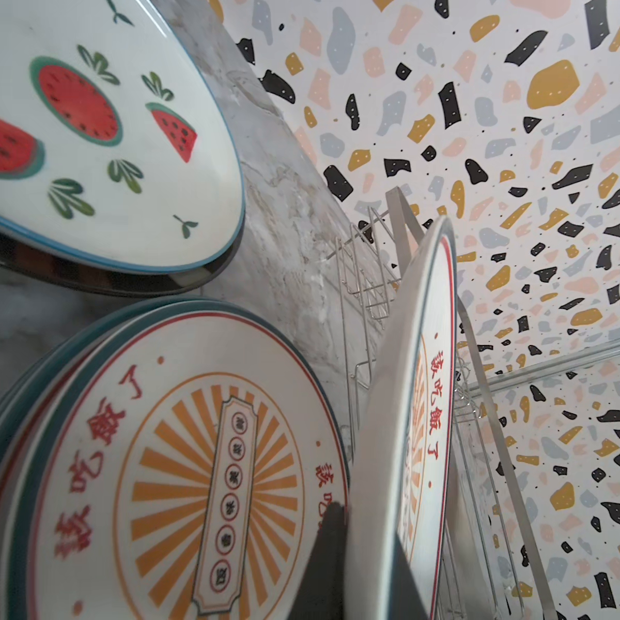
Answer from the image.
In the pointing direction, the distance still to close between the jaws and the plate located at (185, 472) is 0.048 metres.
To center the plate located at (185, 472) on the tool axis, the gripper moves 0.072 metres left and 0.033 metres down.
